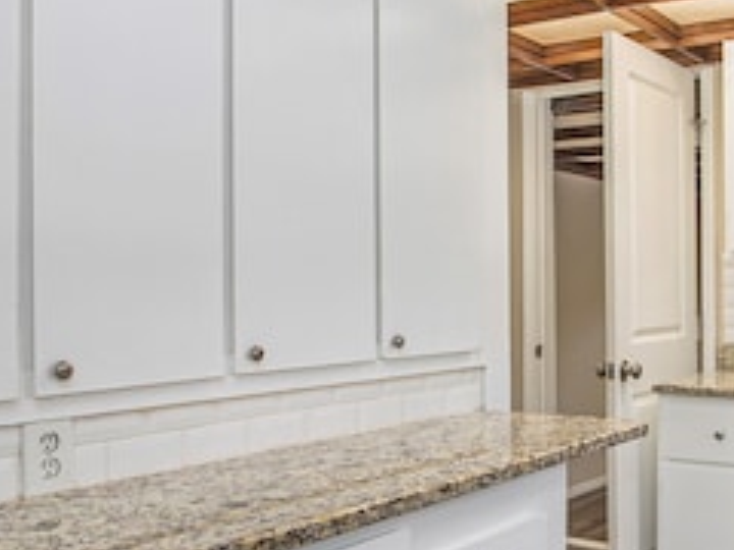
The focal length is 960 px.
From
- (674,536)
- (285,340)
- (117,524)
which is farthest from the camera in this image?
(674,536)

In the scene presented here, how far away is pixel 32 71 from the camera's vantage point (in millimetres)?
1653

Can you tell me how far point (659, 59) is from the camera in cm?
357

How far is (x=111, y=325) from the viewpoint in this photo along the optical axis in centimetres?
175

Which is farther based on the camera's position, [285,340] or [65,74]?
[285,340]

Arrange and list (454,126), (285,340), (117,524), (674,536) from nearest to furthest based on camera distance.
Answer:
(117,524) < (285,340) < (454,126) < (674,536)

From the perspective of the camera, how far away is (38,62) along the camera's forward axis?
5.45 ft

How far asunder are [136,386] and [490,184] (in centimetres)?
122

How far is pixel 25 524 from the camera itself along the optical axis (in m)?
1.50

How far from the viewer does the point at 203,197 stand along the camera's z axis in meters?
1.89

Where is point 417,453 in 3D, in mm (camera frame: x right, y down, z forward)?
(109, 361, 1942)

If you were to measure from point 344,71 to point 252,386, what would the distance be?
73cm

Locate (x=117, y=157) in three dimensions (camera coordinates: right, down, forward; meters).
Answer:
(-0.42, -0.20, 1.76)

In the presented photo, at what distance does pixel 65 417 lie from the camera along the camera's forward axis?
1705 mm

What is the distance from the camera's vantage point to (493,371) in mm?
2665

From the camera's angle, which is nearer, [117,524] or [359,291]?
[117,524]

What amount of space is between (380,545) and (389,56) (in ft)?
3.99

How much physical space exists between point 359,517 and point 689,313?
2.66 metres

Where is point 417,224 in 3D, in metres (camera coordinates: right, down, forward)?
(0.13, -0.12, 2.38)

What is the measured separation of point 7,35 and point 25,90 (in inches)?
3.4

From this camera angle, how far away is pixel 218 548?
1.31 m

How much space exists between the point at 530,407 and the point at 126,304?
11.4ft
